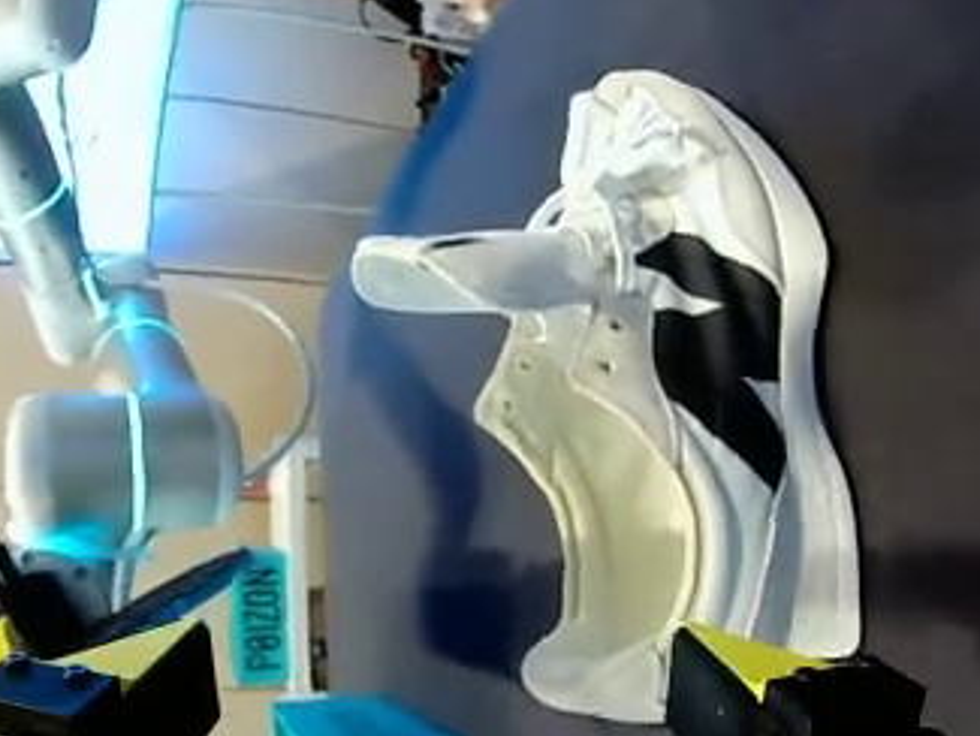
Held up as a printed transparency and seen from its reverse side, which side of the white padded tongue near x=480, y=269 would the white sneaker near x=661, y=288 be on, right or left? Answer in JSON.

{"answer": "left"}

From the camera's view, which side of the white padded tongue near x=480, y=269 should you push, left or right, to slide it toward the white sneaker near x=661, y=288? Answer in JSON.

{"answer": "left"}

